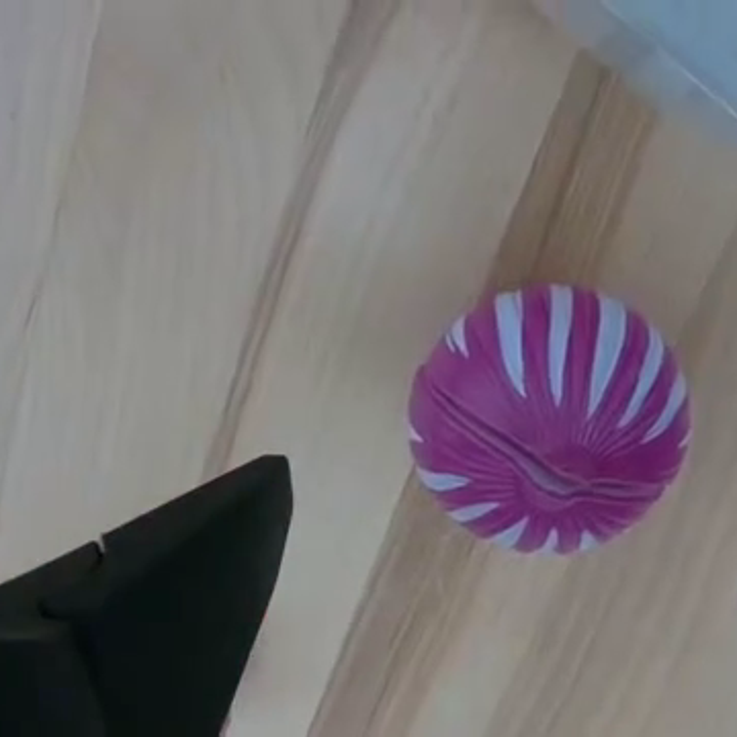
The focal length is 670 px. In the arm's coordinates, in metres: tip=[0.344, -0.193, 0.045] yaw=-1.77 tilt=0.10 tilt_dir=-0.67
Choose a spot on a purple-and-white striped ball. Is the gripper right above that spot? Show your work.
Purple-and-white striped ball: at (549, 396)
Where the gripper would land: (520, 453)
Gap right in the picture ≈ 0.006 m
Gap up in the picture ≈ 0.011 m
Picture right, in the arm's axes = (cos(yaw), sin(yaw)) = (cos(-1.77), sin(-1.77)) = (-0.198, -0.980)
Picture up, in the arm's axes = (-sin(yaw), cos(yaw)) = (0.980, -0.198)
Move = gap right × picture right + gap up × picture up = 0.006 × (-0.198, -0.980) + 0.011 × (0.980, -0.198) = (0.010, -0.008) m
New position = tip + move = (0.344, -0.193) + (0.010, -0.008) = (0.354, -0.201) m
Length of the move = √(0.010² + (-0.008)²) = 0.013 m
Lined up (within 0.02 m)? 0.013 < 0.02, so yes
